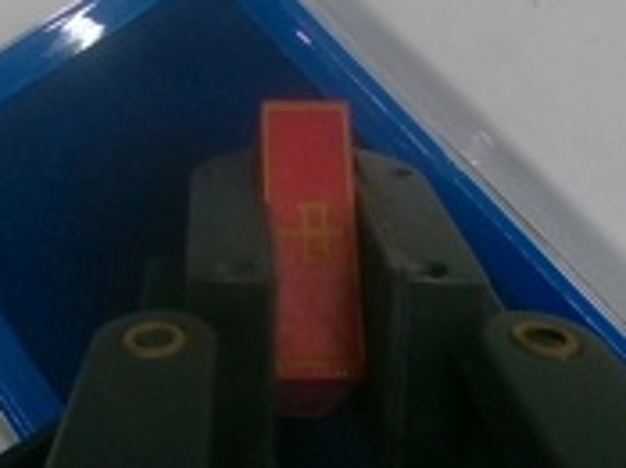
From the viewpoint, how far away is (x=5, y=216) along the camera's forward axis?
12.4 centimetres

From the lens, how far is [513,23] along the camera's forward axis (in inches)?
6.46

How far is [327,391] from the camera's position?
9.0cm

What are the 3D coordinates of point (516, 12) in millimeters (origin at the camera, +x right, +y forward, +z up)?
(42, 165, 47)

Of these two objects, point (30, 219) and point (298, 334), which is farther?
point (30, 219)

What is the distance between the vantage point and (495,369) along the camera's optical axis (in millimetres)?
70

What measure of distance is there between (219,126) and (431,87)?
0.05 meters

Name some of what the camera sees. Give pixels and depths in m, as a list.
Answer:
- shallow blue tray [12,176]: 0.126 m
- flat red card [309,244]: 0.091 m

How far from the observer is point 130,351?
0.07 m

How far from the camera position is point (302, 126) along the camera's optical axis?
0.318ft

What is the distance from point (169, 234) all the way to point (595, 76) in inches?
3.69

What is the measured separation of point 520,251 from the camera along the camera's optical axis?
0.13m

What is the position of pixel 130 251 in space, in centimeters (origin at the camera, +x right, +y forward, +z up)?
(-3.0, 12.5, -0.3)

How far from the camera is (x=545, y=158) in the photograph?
0.15 meters

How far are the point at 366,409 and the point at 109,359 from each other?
0.102ft

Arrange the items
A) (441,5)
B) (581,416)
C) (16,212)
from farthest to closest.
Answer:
(441,5) > (16,212) > (581,416)

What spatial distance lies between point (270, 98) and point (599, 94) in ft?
0.23
